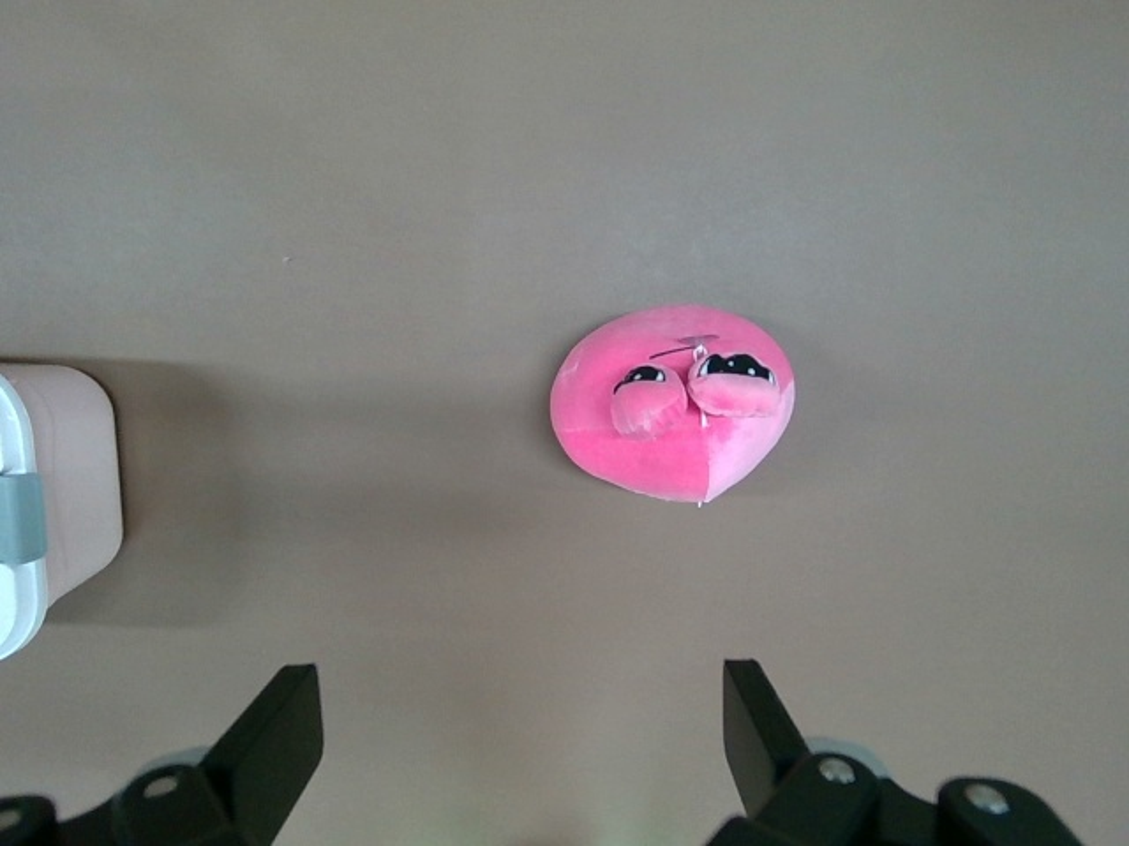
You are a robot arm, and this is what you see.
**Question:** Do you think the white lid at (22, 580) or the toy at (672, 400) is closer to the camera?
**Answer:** The toy.

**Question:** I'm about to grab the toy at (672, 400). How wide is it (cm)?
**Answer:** 17.4 centimetres.

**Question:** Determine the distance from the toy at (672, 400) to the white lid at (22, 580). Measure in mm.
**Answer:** 488 millimetres.

